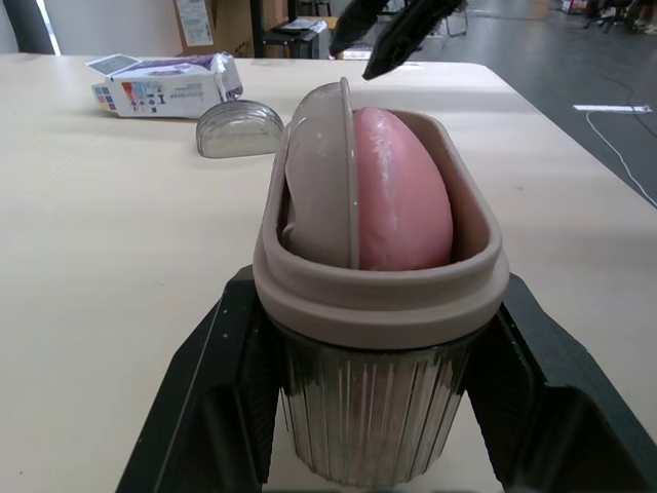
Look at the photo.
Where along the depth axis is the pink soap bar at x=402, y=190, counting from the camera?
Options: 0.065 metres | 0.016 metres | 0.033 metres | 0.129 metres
0.065 metres
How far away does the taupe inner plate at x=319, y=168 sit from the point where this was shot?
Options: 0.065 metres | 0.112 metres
0.065 metres
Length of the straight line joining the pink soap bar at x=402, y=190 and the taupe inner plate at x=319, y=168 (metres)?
0.014 metres
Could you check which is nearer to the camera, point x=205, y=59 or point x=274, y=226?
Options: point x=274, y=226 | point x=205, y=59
point x=274, y=226
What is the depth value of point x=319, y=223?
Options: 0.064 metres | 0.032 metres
0.064 metres
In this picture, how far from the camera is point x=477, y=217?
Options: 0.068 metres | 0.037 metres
0.068 metres
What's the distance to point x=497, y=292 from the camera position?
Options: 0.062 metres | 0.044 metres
0.062 metres
